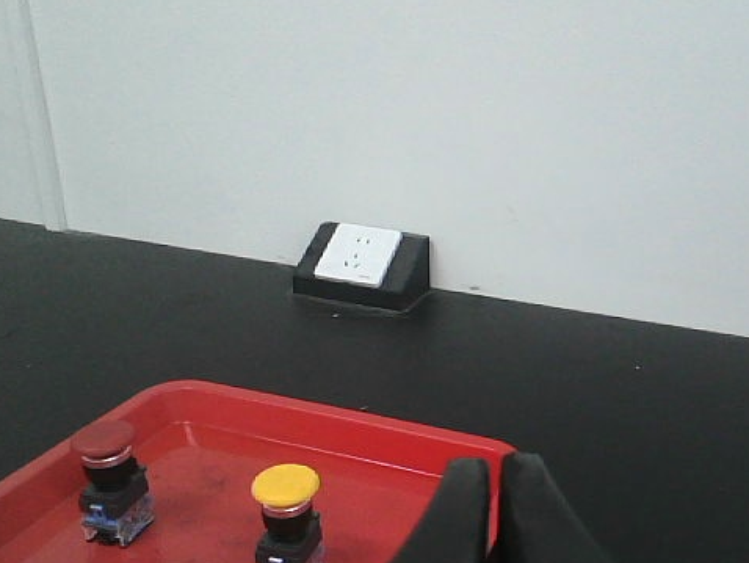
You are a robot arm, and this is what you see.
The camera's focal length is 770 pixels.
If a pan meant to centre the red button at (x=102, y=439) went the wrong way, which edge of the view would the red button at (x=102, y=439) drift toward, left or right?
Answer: left
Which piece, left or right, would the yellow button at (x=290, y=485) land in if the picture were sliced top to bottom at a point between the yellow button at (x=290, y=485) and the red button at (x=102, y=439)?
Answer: right
